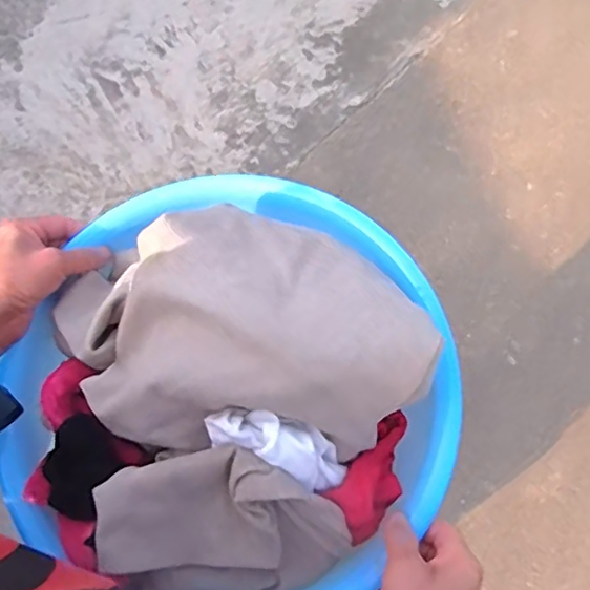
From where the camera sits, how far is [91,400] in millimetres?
446

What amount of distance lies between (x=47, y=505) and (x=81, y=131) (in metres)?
1.561

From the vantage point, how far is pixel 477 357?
4.927 ft

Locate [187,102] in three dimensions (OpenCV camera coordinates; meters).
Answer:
(-0.316, -0.564, 1.852)

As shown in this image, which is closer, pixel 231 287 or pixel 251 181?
pixel 231 287

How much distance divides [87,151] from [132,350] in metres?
1.491

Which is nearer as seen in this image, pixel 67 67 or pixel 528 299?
pixel 528 299

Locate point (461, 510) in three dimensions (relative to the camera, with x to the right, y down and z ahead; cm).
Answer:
(35.4, 46.0, 136.2)

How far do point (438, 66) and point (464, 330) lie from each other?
0.869 m

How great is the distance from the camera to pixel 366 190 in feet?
5.577

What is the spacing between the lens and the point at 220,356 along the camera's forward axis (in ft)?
1.318

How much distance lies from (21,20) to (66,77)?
1.153ft

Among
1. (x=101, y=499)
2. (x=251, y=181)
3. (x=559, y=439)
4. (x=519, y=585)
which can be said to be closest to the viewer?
(x=101, y=499)

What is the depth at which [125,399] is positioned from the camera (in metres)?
0.432

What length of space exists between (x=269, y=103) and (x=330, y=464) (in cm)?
155.5

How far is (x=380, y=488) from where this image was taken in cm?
47.3

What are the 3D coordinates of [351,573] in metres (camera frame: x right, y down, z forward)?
(0.039, 0.193, 0.442)

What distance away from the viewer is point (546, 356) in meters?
1.505

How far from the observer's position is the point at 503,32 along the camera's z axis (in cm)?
197.9

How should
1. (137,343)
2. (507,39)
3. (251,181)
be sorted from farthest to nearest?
1. (507,39)
2. (251,181)
3. (137,343)

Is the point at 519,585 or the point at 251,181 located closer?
the point at 251,181

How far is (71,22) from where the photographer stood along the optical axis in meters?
2.014

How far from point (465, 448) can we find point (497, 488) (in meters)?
0.102
